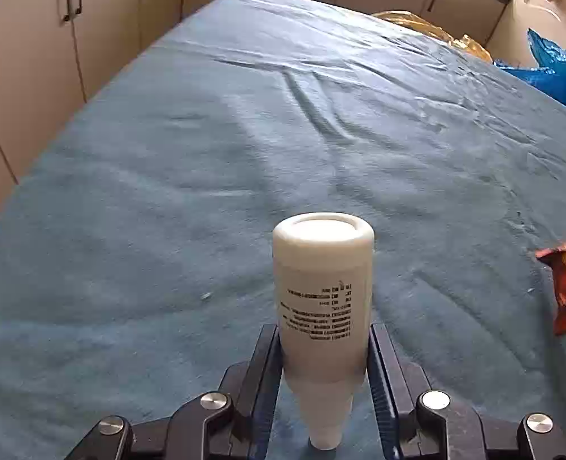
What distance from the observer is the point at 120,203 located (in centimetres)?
19.1

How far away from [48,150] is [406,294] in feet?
0.85

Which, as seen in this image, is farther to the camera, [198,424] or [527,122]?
[527,122]

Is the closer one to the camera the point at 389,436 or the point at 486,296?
the point at 389,436

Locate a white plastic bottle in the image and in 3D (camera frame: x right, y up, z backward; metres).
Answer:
(321, 287), at (0.010, -0.015, -0.091)

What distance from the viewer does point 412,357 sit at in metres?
0.16

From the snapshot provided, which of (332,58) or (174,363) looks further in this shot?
(332,58)

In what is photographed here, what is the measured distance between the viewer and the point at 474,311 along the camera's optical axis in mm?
183

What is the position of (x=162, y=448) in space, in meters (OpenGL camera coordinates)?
(-0.030, -0.050, -0.066)

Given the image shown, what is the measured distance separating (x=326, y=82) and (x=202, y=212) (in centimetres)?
19.0

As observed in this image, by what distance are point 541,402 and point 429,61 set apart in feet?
1.39

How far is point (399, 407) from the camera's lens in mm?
72

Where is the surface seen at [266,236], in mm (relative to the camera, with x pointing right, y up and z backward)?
(-9, -4, -193)

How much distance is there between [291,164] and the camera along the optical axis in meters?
0.23

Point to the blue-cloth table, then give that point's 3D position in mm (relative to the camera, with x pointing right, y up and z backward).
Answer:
[270, 140], at (-9, 64, -243)

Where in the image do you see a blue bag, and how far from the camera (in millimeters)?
(554, 76), 593 millimeters

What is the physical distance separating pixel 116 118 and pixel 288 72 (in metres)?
0.17

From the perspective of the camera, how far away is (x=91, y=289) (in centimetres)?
15.8

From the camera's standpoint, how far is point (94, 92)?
1035 mm

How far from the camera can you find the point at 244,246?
0.19 meters

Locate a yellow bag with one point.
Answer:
(429, 30)
